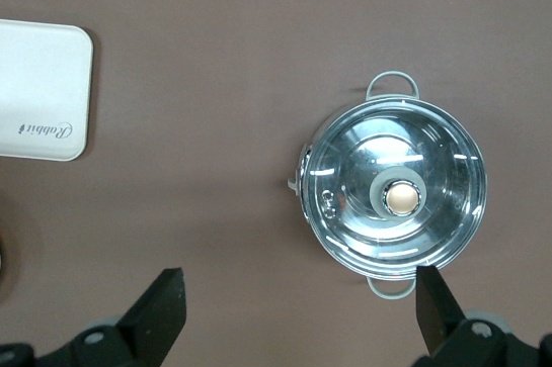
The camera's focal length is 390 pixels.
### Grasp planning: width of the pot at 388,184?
about 0.251 m

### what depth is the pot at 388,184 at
about 0.470 m

